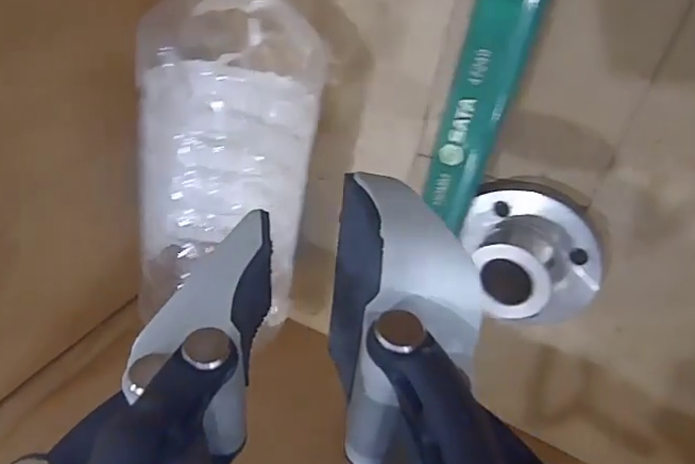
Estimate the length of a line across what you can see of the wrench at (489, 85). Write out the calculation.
True size ≈ 2.0 cm
Edges: (453, 74), (516, 94)
Size in the image = √((516 − 453)² + (94 − 74)²) = 66 px
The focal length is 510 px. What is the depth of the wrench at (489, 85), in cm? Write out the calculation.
Depth = focal length × true size / size in the image = 510 × 2.0 / 66 = 15.5 cm
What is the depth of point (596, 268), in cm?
16.5
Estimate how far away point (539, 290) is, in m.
0.173
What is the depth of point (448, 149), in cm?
17.2
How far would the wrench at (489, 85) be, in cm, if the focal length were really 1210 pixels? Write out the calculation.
Depth = focal length × true size / size in the image = 1210 × 2.0 / 66 = 36.7 cm
